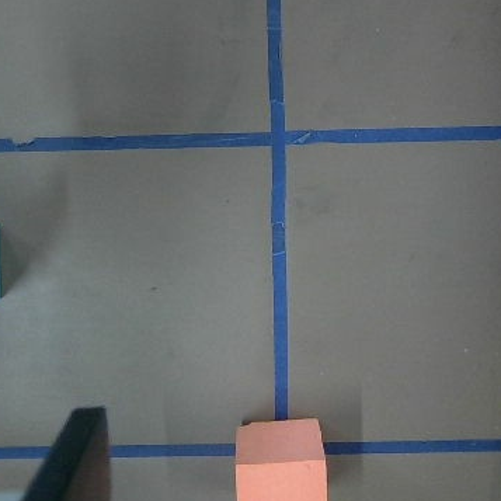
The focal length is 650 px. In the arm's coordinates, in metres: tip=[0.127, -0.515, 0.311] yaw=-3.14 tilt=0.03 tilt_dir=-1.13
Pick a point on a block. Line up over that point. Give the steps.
Block: at (281, 461)
Spot straight below the gripper: (277, 226)
Offset right in the picture ≈ -0.001 m
Offset up in the picture ≈ -0.153 m
Picture right, in the arm's axes = (cos(yaw), sin(yaw)) = (cos(-3.14), sin(-3.14)) = (-1.000, -0.002)
Picture up, in the arm's axes = (-sin(yaw), cos(yaw)) = (0.002, -1.000)
Move = offset right · picture right + offset up · picture up = -0.001 · (-1.000, -0.002) + (-0.153) · (0.002, -1.000) = (0.001, 0.153) m
New position = tip + move = (0.127, -0.515) + (0.001, 0.153) = (0.128, -0.362) m
Length of the move = √(0.001² + 0.153²) = 0.153 m
Already lined up (within 0.02 m)? 0.153 ≥ 0.02, so no
